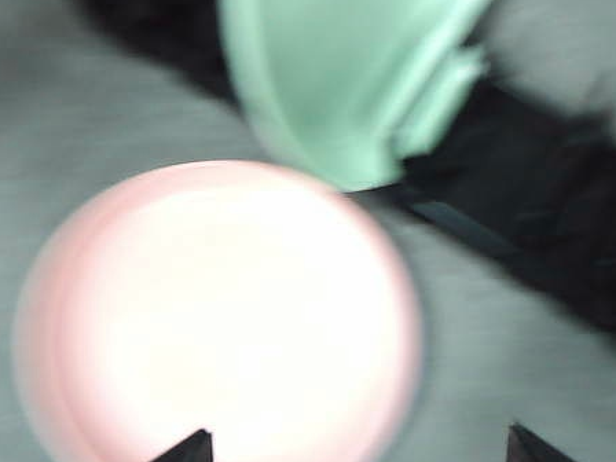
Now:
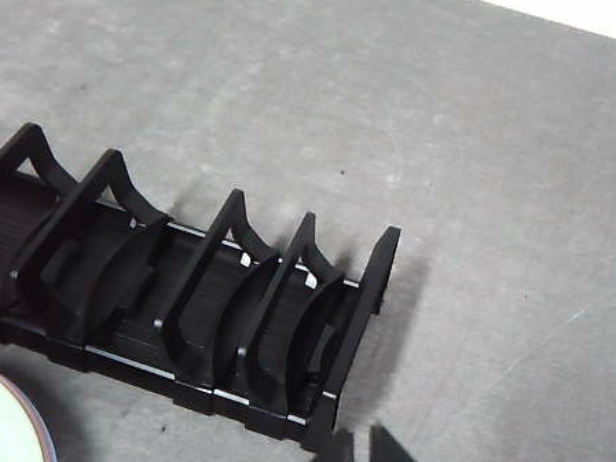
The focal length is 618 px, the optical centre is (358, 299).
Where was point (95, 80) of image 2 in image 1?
out of view
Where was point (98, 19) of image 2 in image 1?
out of view
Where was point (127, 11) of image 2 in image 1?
out of view
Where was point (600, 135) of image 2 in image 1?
out of view
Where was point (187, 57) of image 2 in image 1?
out of view
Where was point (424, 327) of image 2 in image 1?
out of view
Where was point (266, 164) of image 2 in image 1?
[614, 14]
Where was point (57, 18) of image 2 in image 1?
out of view
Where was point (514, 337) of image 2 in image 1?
out of view
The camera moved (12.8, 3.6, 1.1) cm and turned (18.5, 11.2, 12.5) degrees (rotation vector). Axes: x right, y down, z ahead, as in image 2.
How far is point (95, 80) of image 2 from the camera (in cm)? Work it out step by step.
Match in image 1: out of view, so can't triangulate
Depth ≈ 51.6 cm
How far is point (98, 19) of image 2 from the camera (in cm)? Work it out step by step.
Match in image 1: out of view, so can't triangulate
Depth ≈ 56.1 cm
